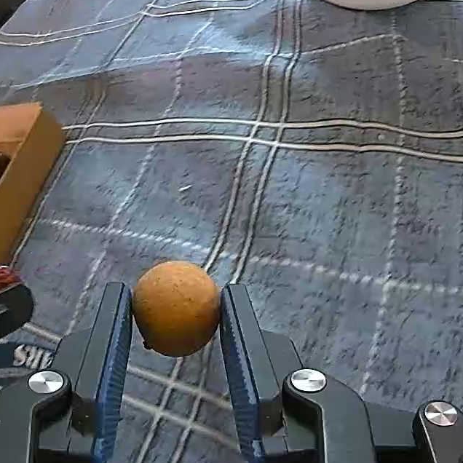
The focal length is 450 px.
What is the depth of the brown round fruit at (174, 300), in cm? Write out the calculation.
Actual span ≈ 2.6 cm
Edge pixels: (172, 260), (179, 356)
Span in pixels = √((179 - 172)² + (356 - 260)²) = 96 px
Depth = focal length × actual span / span in pixels = 450 × 2.6 / 96 = 12.2 cm
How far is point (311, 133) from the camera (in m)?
0.241
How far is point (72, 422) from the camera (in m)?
0.072
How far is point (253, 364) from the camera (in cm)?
8.4
